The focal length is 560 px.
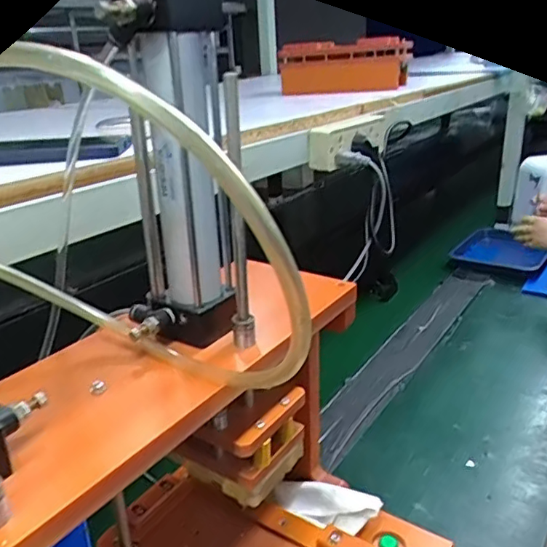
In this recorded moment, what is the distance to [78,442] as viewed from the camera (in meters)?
0.29

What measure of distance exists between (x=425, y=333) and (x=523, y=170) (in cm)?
60.3

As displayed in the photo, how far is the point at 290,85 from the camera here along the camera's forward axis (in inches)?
44.70

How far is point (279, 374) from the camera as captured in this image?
0.27 meters

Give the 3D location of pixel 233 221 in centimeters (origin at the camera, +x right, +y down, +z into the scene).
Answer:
(-2.5, -3.2, 34.1)

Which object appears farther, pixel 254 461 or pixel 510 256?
pixel 510 256

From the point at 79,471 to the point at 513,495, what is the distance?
0.65 metres

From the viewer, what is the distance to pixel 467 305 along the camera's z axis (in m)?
1.30

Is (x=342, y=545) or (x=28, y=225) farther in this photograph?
(x=342, y=545)

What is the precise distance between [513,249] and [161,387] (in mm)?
1243

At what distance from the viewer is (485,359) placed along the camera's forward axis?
3.400 feet

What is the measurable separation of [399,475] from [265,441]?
0.45 m

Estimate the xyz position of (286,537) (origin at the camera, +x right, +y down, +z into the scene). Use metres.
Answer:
(0.012, 0.228, 0.482)

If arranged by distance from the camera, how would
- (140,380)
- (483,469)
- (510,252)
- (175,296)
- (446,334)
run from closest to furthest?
(140,380) → (175,296) → (483,469) → (446,334) → (510,252)

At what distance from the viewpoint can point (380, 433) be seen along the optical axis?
831 millimetres

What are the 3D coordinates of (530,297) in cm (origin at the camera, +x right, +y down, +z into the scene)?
(61.7, 5.7, 134.3)

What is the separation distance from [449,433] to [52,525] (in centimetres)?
72.3

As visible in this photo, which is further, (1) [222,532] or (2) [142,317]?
(1) [222,532]

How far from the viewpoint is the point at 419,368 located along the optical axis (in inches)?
39.71

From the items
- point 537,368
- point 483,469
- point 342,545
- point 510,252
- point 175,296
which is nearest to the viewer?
point 175,296

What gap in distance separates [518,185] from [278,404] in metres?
1.38

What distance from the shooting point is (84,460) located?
0.28 m

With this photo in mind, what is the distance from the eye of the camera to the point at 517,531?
0.67 metres
